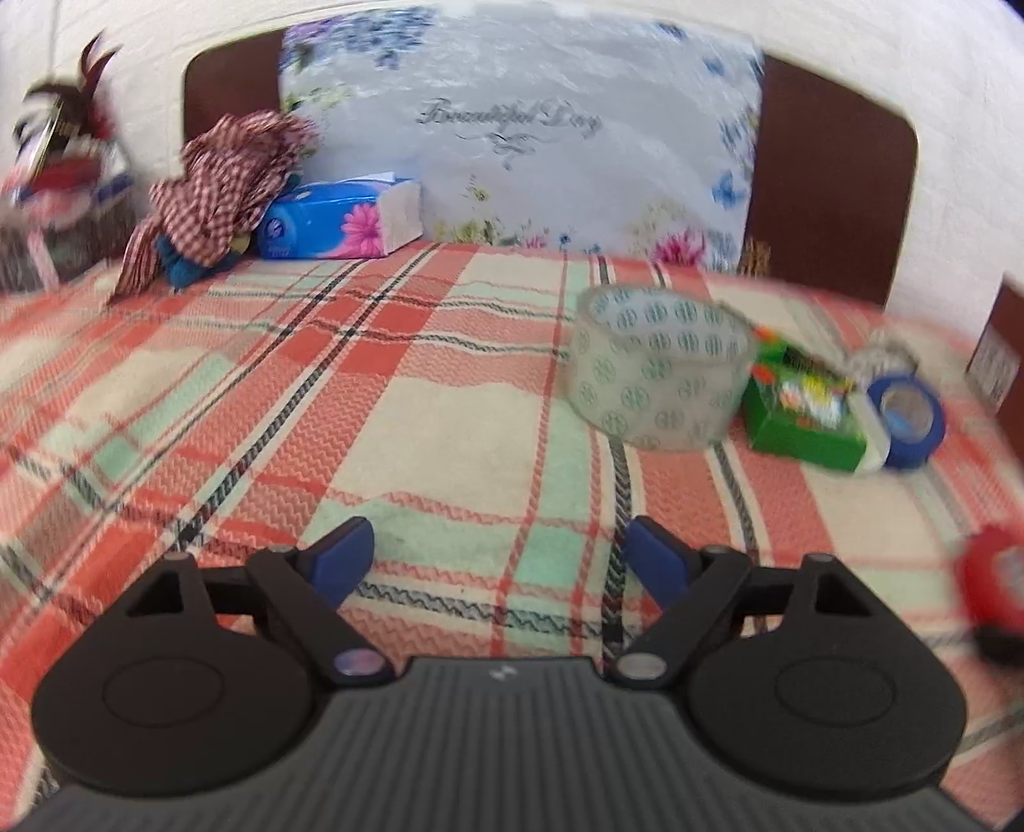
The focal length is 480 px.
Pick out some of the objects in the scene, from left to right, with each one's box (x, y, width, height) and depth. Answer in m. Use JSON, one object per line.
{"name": "red checkered cloth", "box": [113, 111, 202, 187], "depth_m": 0.312}
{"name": "brown wooden chair", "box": [183, 30, 734, 274], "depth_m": 0.343}
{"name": "blue tissue box", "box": [257, 175, 166, 84], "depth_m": 0.359}
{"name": "floral white board", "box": [280, 5, 482, 265], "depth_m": 0.382}
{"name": "clear tape roll", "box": [567, 286, 191, 165], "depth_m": 0.176}
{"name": "green box", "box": [743, 363, 124, 109], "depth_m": 0.186}

